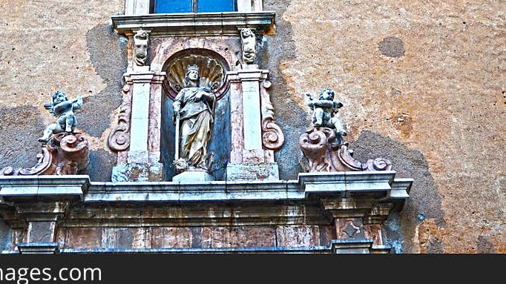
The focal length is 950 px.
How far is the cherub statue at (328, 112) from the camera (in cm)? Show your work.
Opposite edges: (306, 93), (346, 135)
Real size ≈ 42.0 cm
Apparent size = √((346 - 306)² + (135 - 93)²) = 58 px
Depth = focal length · real size / apparent size = 950 · 42.0 / 58 = 687.9 cm
